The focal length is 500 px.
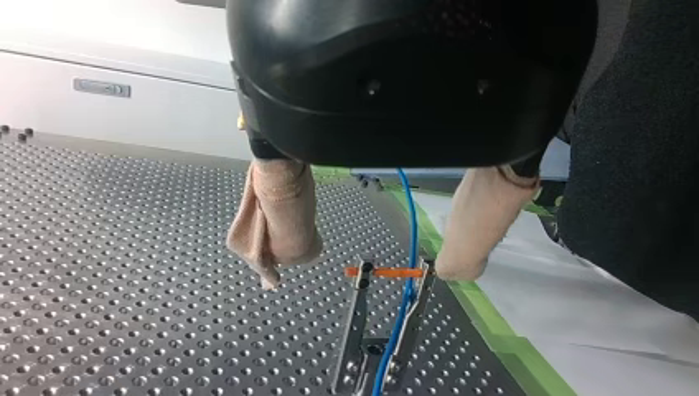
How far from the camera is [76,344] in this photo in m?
0.351

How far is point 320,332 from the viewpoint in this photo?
42.3 centimetres

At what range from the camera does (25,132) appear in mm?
710

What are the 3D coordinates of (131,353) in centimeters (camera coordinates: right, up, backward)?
(-16.0, -10.0, -35.9)

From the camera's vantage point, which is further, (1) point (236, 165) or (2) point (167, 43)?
(2) point (167, 43)

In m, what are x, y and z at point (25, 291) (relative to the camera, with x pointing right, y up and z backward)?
(-0.256, -0.060, -0.390)

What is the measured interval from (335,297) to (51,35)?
0.984 m

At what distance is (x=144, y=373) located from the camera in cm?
33.8

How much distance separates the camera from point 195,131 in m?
1.197

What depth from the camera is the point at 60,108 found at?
110.5 cm

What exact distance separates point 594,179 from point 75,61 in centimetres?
105.9

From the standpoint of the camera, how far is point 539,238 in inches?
32.36

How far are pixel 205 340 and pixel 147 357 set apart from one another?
44mm

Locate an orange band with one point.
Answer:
(383, 271)

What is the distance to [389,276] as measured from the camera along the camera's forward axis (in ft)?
0.645

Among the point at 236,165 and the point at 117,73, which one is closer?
the point at 236,165

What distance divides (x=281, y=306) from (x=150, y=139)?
87.8 centimetres

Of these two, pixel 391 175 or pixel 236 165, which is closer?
pixel 236 165
